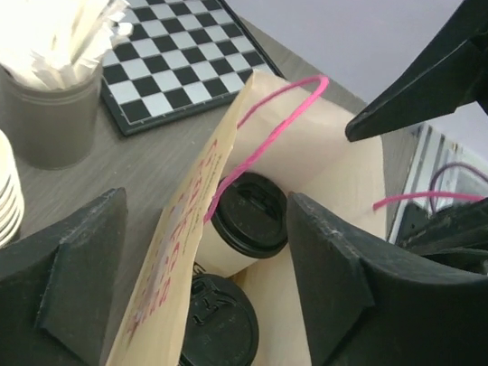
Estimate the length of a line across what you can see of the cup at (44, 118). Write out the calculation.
Actual size ~ 9.1 cm
Endpoints: (10, 120), (96, 117)
Size in the image = sqrt((96 - 10)**2 + (120 - 117)**2) = 86 px
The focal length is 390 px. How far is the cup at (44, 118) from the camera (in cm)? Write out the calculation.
Distance = focal length * actual size / size in the image = 390 * 9.1 / 86 = 41.3 cm
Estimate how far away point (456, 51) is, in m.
0.181
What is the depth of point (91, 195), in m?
0.492
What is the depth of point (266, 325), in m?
0.345
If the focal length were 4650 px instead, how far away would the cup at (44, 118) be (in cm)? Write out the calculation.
Distance = focal length * actual size / size in the image = 4650 * 9.1 / 86 = 492.0 cm
